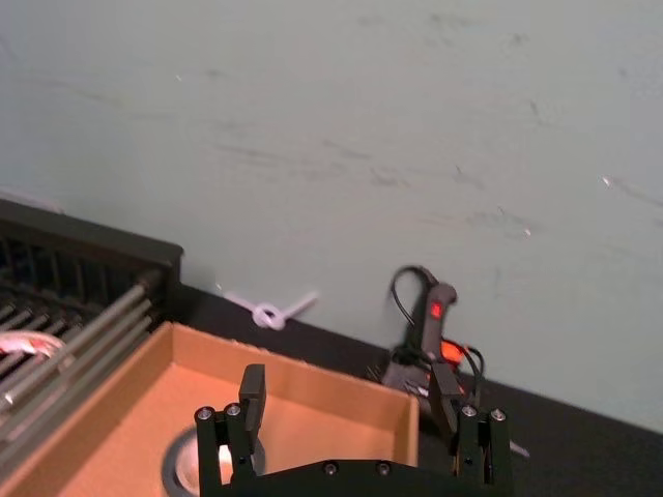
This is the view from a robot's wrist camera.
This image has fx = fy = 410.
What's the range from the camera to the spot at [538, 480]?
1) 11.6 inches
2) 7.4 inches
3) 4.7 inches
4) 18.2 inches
1
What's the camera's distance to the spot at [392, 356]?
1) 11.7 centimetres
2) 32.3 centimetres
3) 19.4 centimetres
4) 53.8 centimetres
2
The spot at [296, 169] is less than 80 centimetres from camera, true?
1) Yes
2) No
1
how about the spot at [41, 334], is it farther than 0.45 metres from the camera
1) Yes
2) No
2
